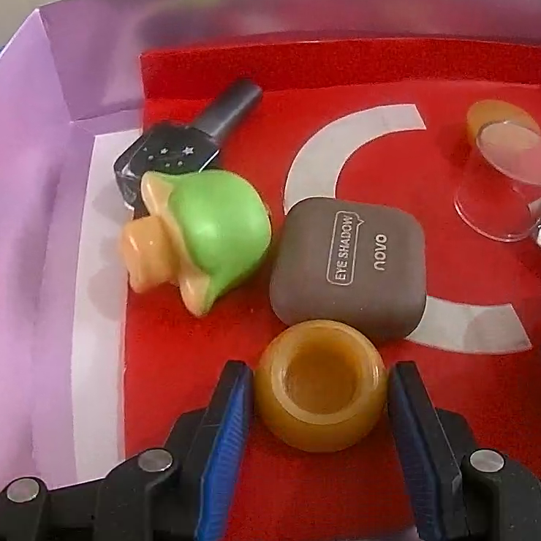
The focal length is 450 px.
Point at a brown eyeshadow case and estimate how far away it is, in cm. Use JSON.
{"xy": [352, 263], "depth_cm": 13.8}
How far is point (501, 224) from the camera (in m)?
0.172
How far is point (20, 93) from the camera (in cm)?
14.0
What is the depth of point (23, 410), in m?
0.113
